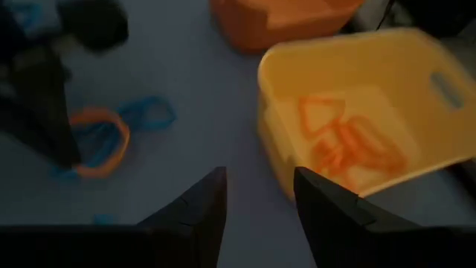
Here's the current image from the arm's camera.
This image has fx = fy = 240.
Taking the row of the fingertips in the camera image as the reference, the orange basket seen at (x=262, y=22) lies above it.
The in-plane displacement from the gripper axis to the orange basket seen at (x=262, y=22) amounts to 1.4 cm right and 7.8 cm up.
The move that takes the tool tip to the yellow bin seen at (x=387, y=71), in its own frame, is 16.7 cm right, 2.6 cm up and 20.0 cm forward.
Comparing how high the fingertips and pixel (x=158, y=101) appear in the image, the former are lower.
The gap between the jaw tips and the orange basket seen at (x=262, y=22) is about 20.9 cm.
